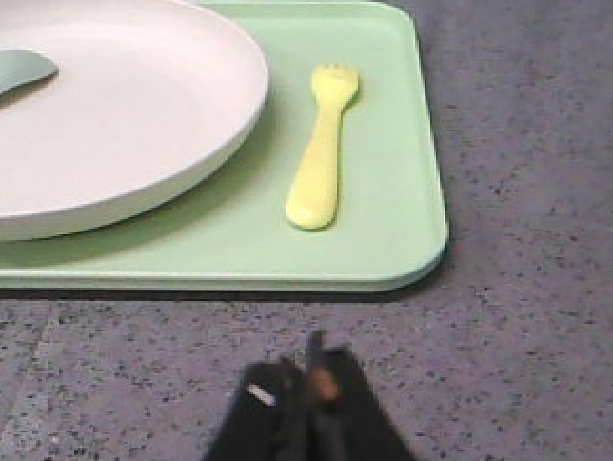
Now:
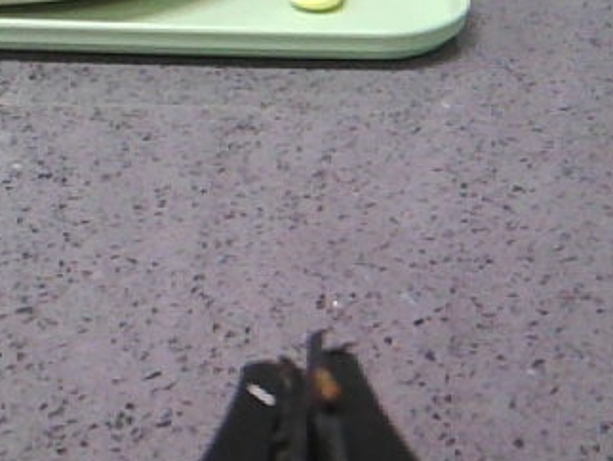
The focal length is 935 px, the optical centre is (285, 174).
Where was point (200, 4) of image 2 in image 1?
[207, 221]
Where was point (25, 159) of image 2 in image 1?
[61, 430]
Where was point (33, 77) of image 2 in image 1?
[62, 320]
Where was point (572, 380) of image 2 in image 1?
out of view
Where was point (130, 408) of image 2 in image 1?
out of view
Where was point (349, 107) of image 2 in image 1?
hidden
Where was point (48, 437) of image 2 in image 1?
out of view
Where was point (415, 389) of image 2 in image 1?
out of view
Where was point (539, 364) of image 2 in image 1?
out of view
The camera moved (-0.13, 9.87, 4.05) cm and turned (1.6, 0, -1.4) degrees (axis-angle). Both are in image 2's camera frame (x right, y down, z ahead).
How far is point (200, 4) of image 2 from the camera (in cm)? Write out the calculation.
In image 1: (207, 221)
Lens distortion: small
With the camera's turn undone = (207, 221) rotated by (-1.6, 0, 1.4) degrees = (205, 245)
Shift in y = 245 - 4 = 241 px
Pixels from centre = 245 - 174 = 71 px
Depth = (focal length × move down - pixels from centre × move ahead) / shift = (935 × 9.87 - 71 × 4.05) / 241 = (9228.45 - 287.55) / 241 = 8940.9 / 241 = 37.1 cm
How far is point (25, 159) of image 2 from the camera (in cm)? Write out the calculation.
In image 1: (61, 430)
Lens distortion: small
With the camera's turn undone = (61, 430) rotated by (-1.6, 0, 1.4) degrees = (53, 453)
Shift in y = 453 - 159 = 294 px
Pixels from centre = 453 - 174 = 279 px
Depth = (focal length × move down - pixels from centre × move ahead) / shift = (935 × 9.87 - 279 × 4.05) / 294 = (9228.45 - 1129.95) / 294 = 8098.5 / 294 = 27.5 cm
